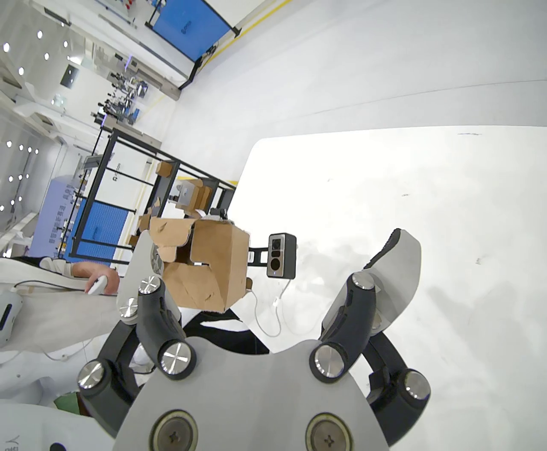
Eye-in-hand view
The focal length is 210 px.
Tell me how far into the scene the carton at (210, 265) sits, measured from the camera. Report lengths in cm.
19 cm

Find the depth of the surface at (177, 96). Report lengths in cm.
451 cm

Tell me if the surface at (266, 56) is nearer to the camera than 100 cm.
No

Check whether the distance from the camera to the surface at (195, 182) is below 100 cm.
No

